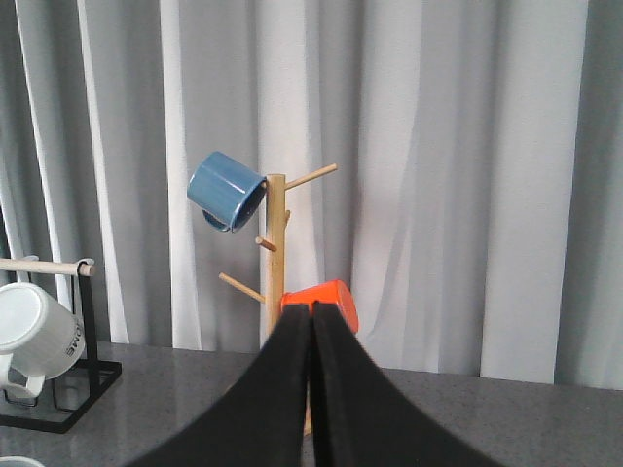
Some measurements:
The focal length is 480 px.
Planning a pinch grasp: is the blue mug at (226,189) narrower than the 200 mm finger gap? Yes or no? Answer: Yes
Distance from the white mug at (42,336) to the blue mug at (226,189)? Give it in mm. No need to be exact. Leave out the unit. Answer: 251
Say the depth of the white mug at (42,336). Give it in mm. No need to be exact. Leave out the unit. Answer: 518
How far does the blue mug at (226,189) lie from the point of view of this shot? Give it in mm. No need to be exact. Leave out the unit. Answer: 538
